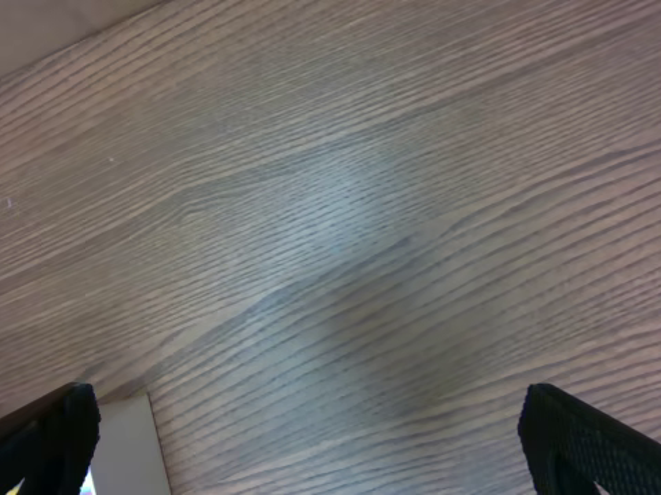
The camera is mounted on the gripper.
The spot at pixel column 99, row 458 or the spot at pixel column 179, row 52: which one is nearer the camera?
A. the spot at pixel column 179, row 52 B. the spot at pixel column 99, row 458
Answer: B
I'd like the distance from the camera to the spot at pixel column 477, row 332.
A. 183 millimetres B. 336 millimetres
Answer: B
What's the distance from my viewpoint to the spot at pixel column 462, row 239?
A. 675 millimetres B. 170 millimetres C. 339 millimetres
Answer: C
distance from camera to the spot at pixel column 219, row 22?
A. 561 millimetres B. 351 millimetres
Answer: B
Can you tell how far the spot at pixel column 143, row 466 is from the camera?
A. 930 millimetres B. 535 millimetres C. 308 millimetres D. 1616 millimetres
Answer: C
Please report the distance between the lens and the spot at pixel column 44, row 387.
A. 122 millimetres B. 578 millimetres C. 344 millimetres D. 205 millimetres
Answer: C
